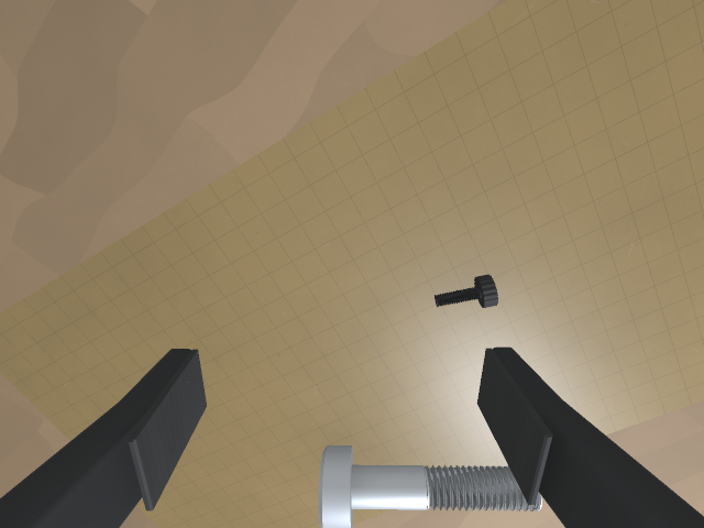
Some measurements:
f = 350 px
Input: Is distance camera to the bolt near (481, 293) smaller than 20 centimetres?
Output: Yes
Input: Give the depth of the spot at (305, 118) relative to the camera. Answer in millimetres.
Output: 143 millimetres
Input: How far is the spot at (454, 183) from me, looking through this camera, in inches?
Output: 5.8 inches
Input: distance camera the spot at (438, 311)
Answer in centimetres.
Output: 16.8 centimetres
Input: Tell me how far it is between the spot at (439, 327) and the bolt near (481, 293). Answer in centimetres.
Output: 2.9 centimetres
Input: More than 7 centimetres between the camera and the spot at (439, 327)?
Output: Yes
